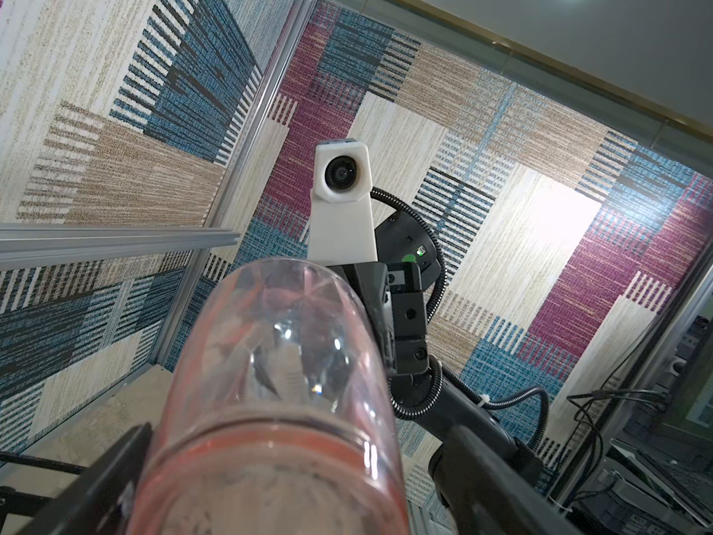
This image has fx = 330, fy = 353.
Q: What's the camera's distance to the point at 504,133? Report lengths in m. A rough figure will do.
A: 0.78 m
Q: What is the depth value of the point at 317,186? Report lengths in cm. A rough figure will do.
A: 21 cm
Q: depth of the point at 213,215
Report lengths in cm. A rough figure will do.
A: 76 cm
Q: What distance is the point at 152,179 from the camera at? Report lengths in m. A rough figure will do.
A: 0.49 m
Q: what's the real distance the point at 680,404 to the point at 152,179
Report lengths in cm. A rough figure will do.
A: 102 cm
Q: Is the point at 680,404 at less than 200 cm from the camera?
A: yes
